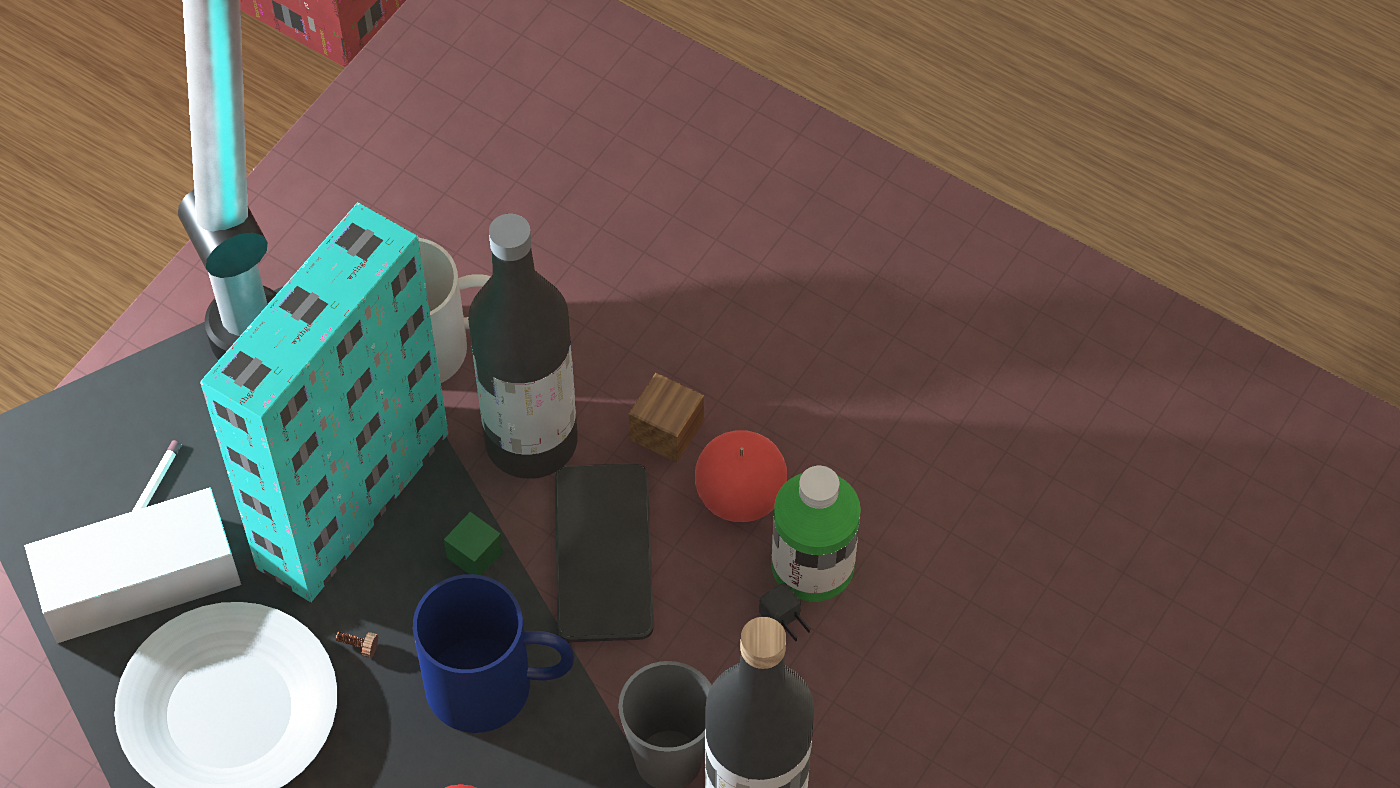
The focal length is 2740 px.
### In this picture, how far from the camera is the mug seen at (474, 639)?
About 7.0 ft.

### Tell me the distance from the camera to the cube seen at (473, 545).
About 7.1 ft.

### Could you estimate how far the spot at (806, 494) is from the camera?
About 6.8 ft.

### What distance is the block seen at (666, 417) from the camera at?
About 7.2 ft.

### How far into the scene is the bottle seen at (815, 534), counting from the camera?
About 6.8 ft.

### How far is the block seen at (666, 417) located from the mug seen at (474, 639)?
About 0.8 ft.

### Judging from the image, how far is the spot at (806, 494) from the cube seen at (473, 545)?
About 0.9 ft.

### Hey, which is nearer the camera, the spot at (30, 774) or the spot at (1090, 55)?
The spot at (30, 774).

